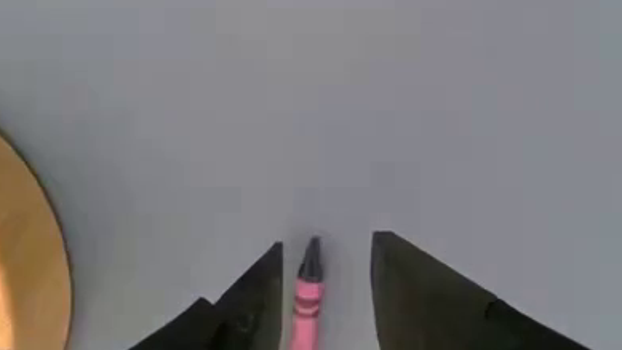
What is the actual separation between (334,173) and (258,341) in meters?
0.091

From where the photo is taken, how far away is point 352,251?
15.5cm

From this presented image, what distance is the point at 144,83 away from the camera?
15.2 centimetres

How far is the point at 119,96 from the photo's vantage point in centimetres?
15.3

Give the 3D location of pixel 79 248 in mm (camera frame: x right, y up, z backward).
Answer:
(-75, -24, -161)

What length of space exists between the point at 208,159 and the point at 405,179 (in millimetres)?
58

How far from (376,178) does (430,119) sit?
0.074ft

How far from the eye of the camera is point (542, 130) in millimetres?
146

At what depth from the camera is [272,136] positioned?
15.2 centimetres

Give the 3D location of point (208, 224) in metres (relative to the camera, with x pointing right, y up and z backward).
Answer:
(-0.032, -0.015, -0.157)

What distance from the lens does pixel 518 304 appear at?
0.504 feet

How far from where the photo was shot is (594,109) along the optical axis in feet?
0.475

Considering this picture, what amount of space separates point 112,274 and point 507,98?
0.425ft

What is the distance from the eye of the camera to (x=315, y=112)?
15.0cm

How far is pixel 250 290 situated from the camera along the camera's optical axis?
0.078 meters

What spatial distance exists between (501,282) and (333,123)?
0.066m

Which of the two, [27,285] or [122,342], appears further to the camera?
[122,342]

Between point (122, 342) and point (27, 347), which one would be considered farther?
point (122, 342)

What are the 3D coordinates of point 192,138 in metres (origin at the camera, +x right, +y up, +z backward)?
(-0.036, 0.011, -0.154)
